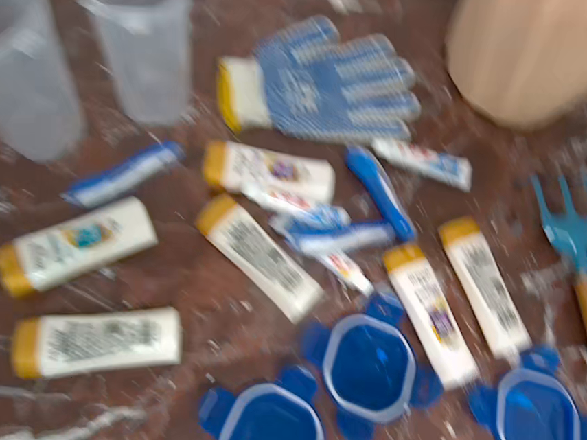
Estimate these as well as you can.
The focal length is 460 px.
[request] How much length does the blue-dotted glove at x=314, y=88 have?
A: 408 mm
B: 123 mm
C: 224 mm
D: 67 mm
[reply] C
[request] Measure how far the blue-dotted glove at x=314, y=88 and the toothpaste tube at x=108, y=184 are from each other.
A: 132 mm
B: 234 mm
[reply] B
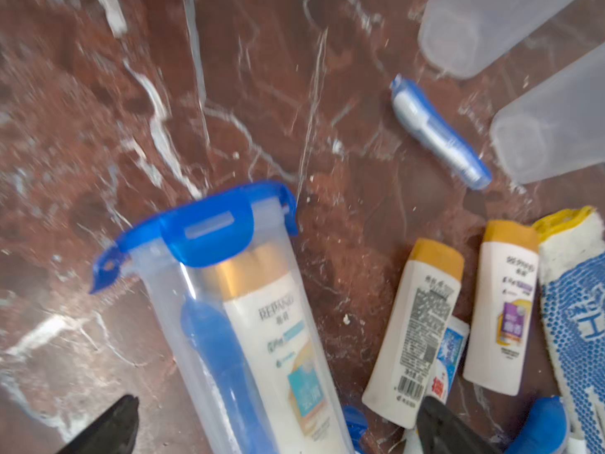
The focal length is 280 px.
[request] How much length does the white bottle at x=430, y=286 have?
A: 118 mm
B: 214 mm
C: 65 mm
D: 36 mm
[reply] A
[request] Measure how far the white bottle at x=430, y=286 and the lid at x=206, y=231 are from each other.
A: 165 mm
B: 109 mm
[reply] A
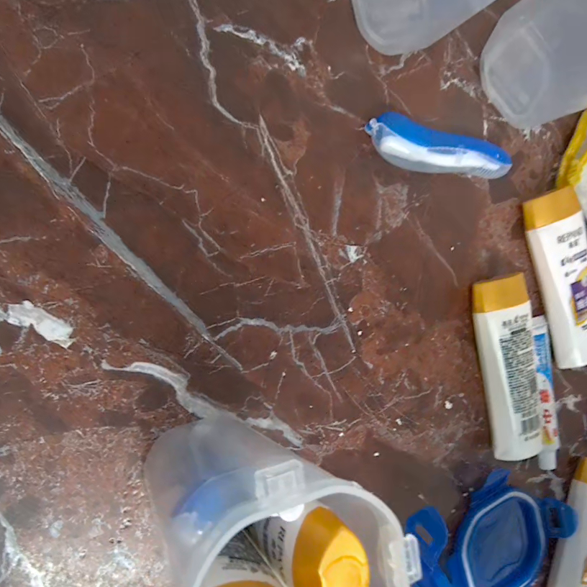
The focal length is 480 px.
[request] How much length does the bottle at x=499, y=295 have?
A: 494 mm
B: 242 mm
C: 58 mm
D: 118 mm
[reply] D
